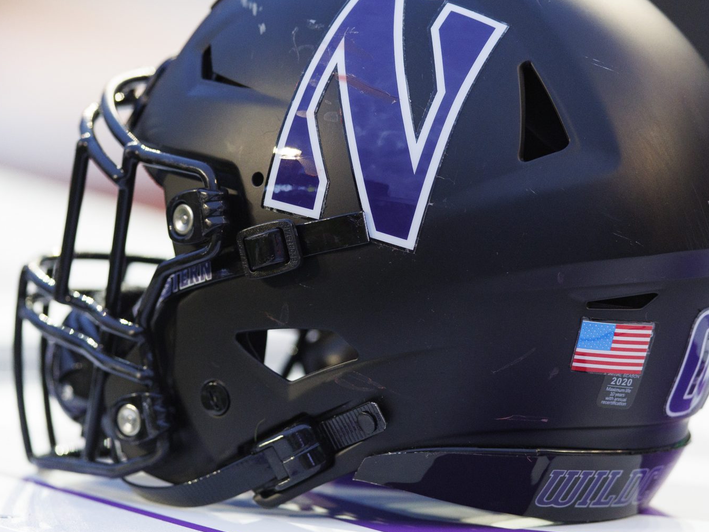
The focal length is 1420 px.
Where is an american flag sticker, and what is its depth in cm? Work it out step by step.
Position in the image: (612, 347)
Edge pixels: (573, 353), (649, 342)
Size in the image = √((649 − 573)² + (353 − 342)²) = 77 px
True size ≈ 3.2 cm
Depth = focal length × true size / size in the image = 1420 × 3.2 / 77 = 59.0 cm
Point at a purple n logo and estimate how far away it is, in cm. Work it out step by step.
Position in the image: (378, 111)
Edge pixels: (318, 217), (445, 4)
Size in the image = √((445 − 318)² + (217 − 4)²) = 248 px
True size ≈ 10.5 cm
Depth = focal length × true size / size in the image = 1420 × 10.5 / 248 = 60.1 cm
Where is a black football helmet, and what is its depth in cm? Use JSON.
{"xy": [410, 239], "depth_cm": 59.0}
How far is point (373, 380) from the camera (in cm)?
60.8
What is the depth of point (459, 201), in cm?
58.6
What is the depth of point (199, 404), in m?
0.65
